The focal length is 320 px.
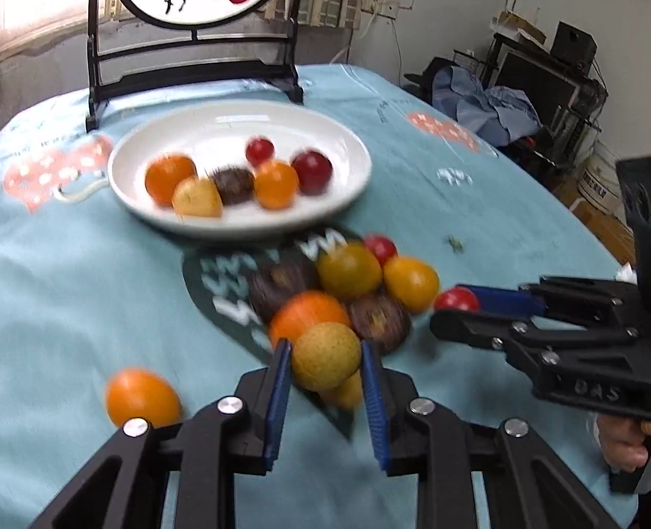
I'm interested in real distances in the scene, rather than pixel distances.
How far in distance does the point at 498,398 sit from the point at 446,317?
0.282ft

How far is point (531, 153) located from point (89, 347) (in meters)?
1.195

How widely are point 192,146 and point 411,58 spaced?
1.345 metres

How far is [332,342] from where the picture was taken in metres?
0.112

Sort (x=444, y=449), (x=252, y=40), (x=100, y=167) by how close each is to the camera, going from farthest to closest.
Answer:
1. (x=252, y=40)
2. (x=100, y=167)
3. (x=444, y=449)

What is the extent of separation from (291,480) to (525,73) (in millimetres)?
1702

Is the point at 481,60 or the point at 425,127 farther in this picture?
the point at 481,60

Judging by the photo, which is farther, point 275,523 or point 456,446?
point 275,523

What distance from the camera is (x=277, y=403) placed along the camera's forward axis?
0.085 metres

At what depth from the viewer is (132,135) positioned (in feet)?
0.878

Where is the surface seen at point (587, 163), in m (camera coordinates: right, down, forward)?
(1.164, -0.449, 0.986)

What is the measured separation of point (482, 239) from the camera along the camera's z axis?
0.291 metres

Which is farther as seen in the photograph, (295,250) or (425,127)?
(425,127)

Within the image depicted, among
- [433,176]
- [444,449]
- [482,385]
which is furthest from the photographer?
[433,176]

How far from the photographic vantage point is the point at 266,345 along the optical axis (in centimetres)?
18.2

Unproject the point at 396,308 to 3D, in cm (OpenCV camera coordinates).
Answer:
(4.4, 2.7, 19.2)

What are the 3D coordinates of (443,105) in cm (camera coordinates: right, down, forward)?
(45.7, -61.6, 105.3)

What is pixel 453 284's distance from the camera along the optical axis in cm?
24.1

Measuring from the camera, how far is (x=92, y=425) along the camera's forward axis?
12.0 centimetres

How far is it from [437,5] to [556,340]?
5.250 feet

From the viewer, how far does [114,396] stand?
11.4 centimetres

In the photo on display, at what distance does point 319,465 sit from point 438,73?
4.329 ft

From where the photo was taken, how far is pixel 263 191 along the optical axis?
0.787ft
